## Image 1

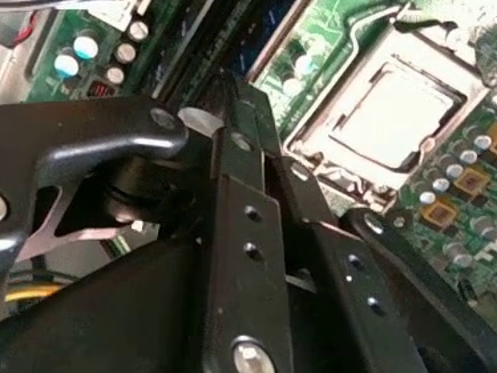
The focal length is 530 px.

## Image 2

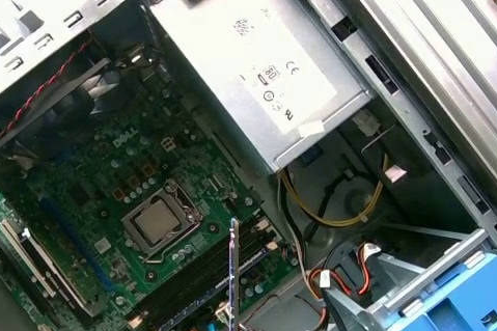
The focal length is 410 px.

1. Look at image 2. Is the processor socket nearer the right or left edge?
Left
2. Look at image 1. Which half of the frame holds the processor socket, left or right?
Right
